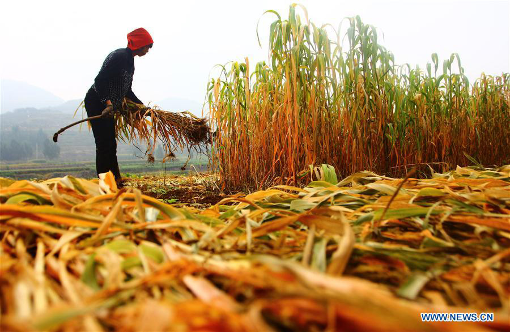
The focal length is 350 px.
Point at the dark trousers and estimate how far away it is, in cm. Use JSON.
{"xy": [103, 135], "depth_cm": 331.2}
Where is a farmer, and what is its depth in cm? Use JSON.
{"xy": [113, 97], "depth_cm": 331.0}
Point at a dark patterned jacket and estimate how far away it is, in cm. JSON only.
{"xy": [116, 78], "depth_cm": 330.4}
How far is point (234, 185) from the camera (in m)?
3.109
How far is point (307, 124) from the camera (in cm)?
228.6
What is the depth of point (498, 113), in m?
3.891
